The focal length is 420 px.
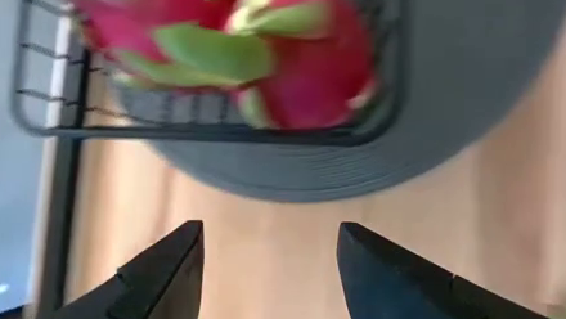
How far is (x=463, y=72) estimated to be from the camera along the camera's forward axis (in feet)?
0.95

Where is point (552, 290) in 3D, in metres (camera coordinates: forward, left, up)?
(0.270, -0.164, -0.080)

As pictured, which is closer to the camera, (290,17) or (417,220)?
(290,17)

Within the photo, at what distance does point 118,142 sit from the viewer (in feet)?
1.16

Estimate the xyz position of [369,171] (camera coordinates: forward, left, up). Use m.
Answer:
(0.300, -0.060, -0.009)

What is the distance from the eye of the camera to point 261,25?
0.590 feet

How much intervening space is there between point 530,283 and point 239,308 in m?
0.20

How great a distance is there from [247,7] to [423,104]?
0.517 ft

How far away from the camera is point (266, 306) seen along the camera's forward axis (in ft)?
1.02

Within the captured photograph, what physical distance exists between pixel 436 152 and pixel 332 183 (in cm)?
7.2

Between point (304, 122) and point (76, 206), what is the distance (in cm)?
24.9

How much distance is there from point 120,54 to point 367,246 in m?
0.22

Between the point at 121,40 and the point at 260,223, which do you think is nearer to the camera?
the point at 121,40

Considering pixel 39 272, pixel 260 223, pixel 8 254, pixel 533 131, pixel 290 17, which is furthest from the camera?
pixel 8 254

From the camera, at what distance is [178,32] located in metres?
0.16

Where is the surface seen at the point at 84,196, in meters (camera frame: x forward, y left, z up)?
(0.358, 0.179, -0.033)

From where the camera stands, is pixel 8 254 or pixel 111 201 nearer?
pixel 111 201

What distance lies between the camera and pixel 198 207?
1.083ft

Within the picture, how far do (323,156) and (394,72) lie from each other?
75mm

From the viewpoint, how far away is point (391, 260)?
0.274 ft

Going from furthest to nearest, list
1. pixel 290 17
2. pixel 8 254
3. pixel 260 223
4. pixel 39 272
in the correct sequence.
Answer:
pixel 8 254, pixel 39 272, pixel 260 223, pixel 290 17

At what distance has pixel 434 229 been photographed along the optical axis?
0.29 m

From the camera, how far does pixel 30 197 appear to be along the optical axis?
1.39 meters
